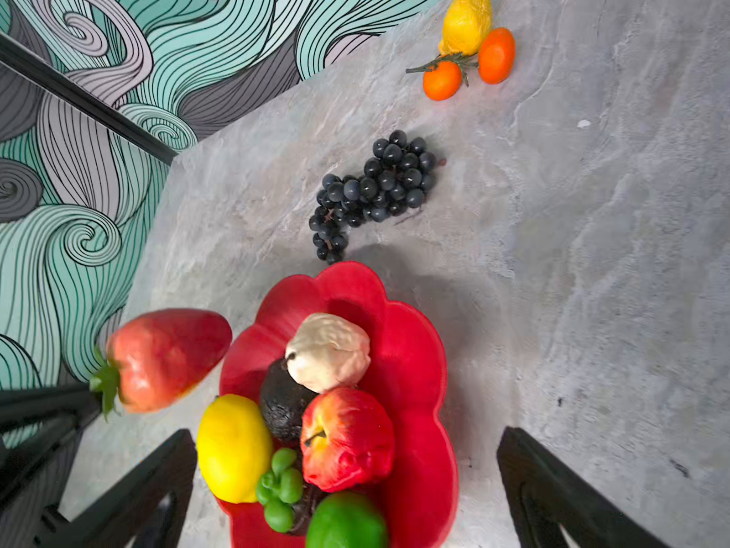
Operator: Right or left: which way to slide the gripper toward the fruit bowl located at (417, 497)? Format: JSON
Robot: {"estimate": "right"}
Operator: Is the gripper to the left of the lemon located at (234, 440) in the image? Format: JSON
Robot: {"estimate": false}
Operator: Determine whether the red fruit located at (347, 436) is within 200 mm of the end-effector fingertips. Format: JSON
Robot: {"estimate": true}
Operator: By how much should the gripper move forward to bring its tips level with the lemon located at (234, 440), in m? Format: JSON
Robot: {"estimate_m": 0.114}
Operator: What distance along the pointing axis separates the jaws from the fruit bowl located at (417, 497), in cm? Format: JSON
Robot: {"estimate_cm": 6.4}
